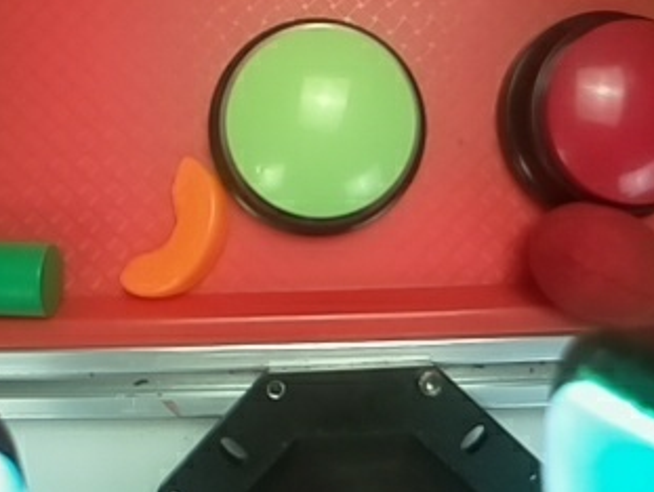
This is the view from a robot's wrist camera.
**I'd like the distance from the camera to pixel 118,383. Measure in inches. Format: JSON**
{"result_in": 11.3}

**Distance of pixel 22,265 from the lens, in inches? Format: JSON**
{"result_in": 10.3}

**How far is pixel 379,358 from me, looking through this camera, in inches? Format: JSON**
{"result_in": 11.5}

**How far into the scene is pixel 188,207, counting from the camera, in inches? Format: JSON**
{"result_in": 11.1}

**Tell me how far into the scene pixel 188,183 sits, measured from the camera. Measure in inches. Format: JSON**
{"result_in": 11.1}

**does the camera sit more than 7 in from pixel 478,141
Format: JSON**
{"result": true}

